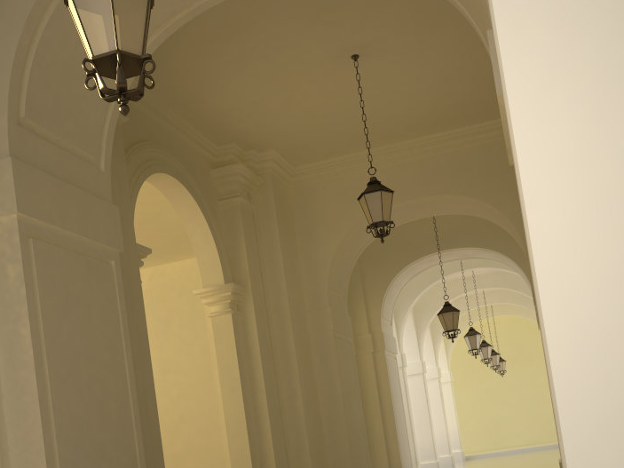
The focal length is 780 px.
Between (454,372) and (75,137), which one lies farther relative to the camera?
(454,372)

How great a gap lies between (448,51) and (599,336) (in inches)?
440

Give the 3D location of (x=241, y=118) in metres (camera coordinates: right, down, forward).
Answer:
(-1.04, -1.69, 12.39)

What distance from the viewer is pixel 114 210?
7420 millimetres

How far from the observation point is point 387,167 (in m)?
14.3

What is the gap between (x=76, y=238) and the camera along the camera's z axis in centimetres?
675

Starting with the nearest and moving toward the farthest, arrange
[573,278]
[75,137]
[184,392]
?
[573,278] < [75,137] < [184,392]

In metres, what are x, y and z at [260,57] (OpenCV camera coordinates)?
(-0.64, -2.21, 10.71)

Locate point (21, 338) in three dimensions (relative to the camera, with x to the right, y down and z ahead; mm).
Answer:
(-2140, 776, 5834)

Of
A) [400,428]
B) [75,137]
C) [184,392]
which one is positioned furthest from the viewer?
[184,392]

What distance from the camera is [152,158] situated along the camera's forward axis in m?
11.0

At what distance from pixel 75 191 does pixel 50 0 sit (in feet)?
4.69

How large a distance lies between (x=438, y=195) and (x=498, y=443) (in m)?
27.2

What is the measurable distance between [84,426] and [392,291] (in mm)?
13419

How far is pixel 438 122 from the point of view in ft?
44.2

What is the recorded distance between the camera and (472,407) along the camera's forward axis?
126ft

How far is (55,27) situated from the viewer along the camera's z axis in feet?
21.8

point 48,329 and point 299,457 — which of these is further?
point 299,457

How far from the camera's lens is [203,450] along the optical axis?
1895 cm

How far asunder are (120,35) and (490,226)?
14.9 meters

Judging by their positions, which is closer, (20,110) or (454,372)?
(20,110)

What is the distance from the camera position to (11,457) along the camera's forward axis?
18.6 ft

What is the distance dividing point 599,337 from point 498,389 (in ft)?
130
